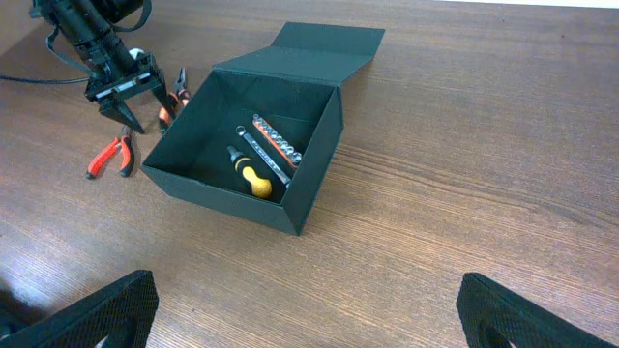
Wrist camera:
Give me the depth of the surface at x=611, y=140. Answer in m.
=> Around 0.388 meters
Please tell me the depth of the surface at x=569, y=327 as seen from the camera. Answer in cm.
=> Around 6.2 centimeters
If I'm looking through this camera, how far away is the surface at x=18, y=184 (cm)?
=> Around 51.3 centimeters
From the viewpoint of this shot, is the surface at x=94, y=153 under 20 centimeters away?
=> No
